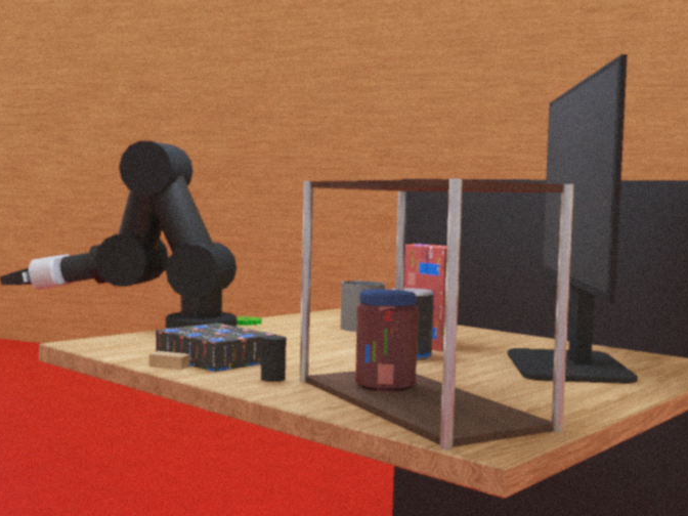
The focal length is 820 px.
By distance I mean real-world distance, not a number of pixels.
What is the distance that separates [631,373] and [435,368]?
0.291 metres

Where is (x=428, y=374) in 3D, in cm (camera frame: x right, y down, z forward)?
(12.5, 17.3, 122.0)

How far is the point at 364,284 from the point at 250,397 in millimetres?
653

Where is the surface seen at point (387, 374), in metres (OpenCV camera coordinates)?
(0.056, 0.149, 1.053)

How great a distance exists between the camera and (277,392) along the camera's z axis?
3.559 feet

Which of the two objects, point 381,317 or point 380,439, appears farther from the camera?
point 381,317

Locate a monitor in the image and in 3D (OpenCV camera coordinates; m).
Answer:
(595, 219), at (0.345, -0.053, 1.117)

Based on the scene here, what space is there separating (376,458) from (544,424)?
0.633ft

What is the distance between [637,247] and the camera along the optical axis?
167.9cm

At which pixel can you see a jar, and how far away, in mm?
[386, 340], 1050 mm

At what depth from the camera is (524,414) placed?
37.84 inches

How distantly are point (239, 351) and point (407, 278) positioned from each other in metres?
0.364

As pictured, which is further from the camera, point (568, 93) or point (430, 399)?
point (568, 93)

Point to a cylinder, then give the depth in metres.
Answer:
(273, 358), 1.144 metres

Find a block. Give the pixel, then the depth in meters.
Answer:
(169,360), 1.220 meters

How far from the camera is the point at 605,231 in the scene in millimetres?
1058

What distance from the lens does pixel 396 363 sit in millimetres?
1054

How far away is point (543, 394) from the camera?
1.102 metres

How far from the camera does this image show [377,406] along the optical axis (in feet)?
3.223

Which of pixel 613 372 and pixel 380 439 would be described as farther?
pixel 613 372

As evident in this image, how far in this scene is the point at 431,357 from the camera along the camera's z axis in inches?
53.13
